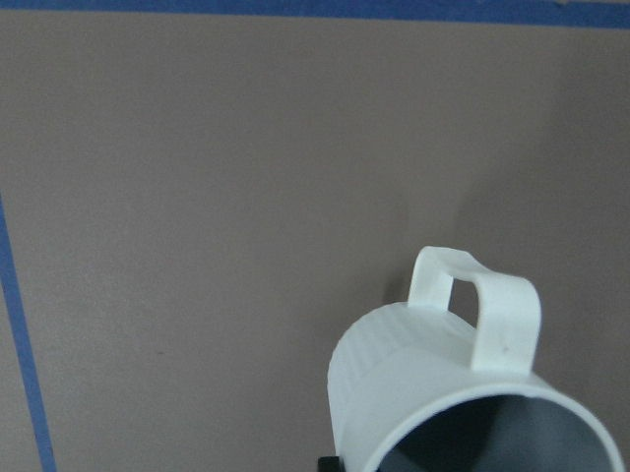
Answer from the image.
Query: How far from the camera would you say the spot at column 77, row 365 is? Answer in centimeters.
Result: 27 centimeters.
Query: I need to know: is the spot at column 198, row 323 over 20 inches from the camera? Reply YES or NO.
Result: NO.
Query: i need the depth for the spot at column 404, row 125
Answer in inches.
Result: 8 inches.
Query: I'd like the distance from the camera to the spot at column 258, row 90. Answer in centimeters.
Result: 21 centimeters.
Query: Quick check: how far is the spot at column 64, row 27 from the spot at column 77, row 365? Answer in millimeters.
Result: 183 millimeters.
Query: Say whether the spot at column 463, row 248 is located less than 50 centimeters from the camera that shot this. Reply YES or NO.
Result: YES.
